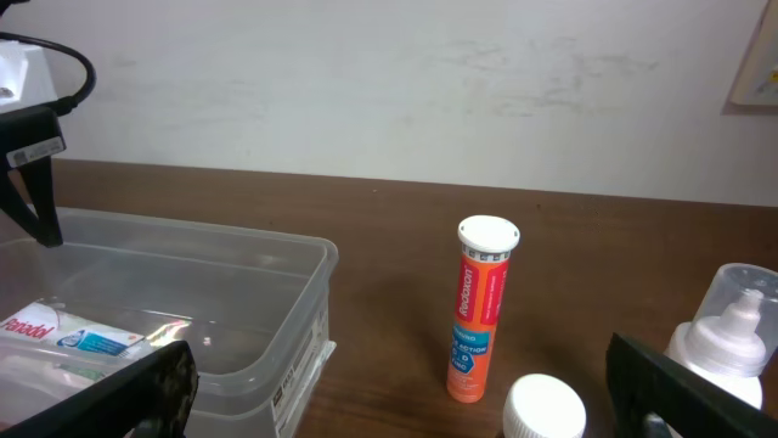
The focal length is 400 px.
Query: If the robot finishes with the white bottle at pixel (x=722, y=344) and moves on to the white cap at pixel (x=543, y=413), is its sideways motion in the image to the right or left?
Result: Left
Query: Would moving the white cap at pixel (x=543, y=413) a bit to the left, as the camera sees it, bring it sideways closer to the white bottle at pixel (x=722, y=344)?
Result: No
